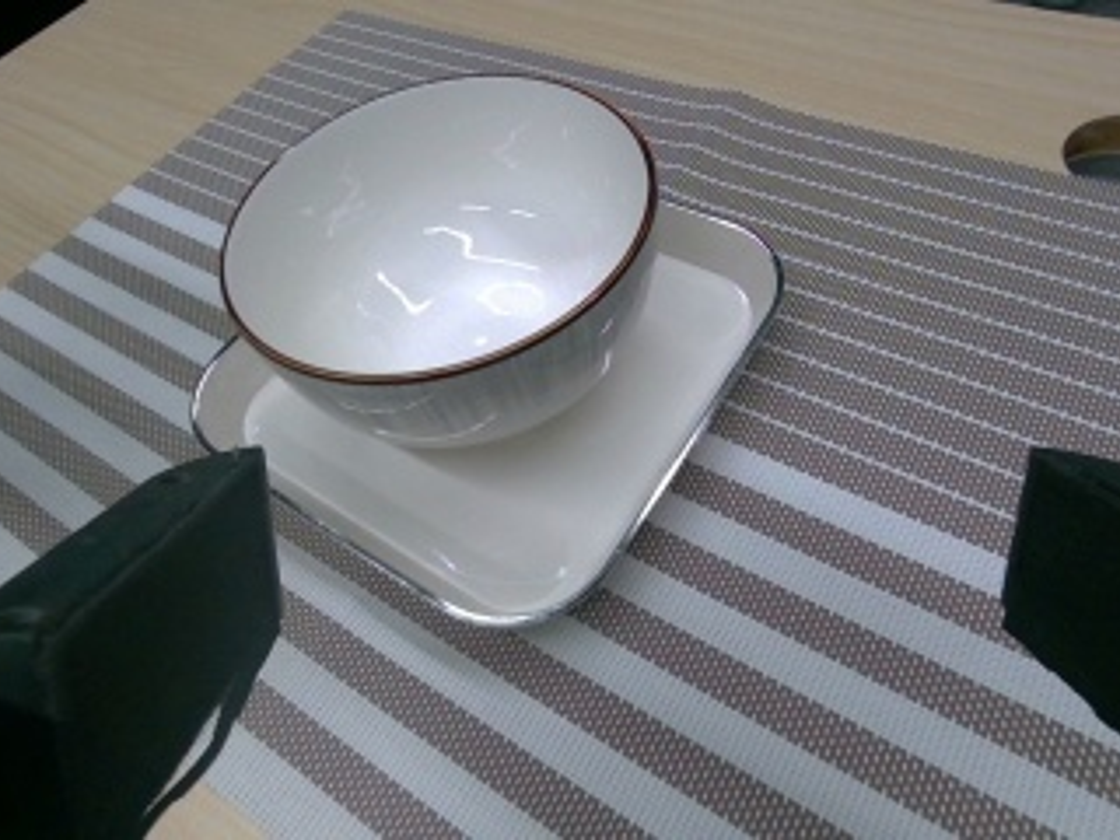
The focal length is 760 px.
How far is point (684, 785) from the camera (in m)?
0.176
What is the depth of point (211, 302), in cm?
29.1
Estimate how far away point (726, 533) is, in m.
0.209
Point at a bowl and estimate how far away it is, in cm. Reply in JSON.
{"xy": [456, 183], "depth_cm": 23.7}
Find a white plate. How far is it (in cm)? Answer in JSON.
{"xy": [498, 523], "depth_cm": 21.9}
